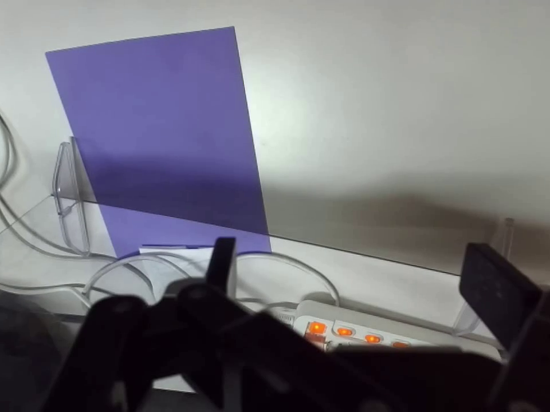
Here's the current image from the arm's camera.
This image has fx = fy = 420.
Input: Could you estimate how far the point at (440, 43) is from the camera?
(A) 22.0 centimeters (B) 97.4 centimeters (C) 46.2 centimeters
Output: (C) 46.2 centimeters
Input: Which is nearest the camera out of the point at (541, 209) and the point at (313, 313)?
(A) the point at (541, 209) (B) the point at (313, 313)
Output: (A) the point at (541, 209)
Input: What is the depth value of the point at (456, 364)?
(A) 9.2 centimeters (B) 17.8 centimeters
Output: (A) 9.2 centimeters
Input: How far away from the viewer does the point at (74, 220) sit?
(A) 39.0 centimeters (B) 66.2 centimeters
Output: (B) 66.2 centimeters
Input: Find the depth of the point at (146, 237).
(A) 65.7 centimeters (B) 133.1 centimeters
Output: (A) 65.7 centimeters
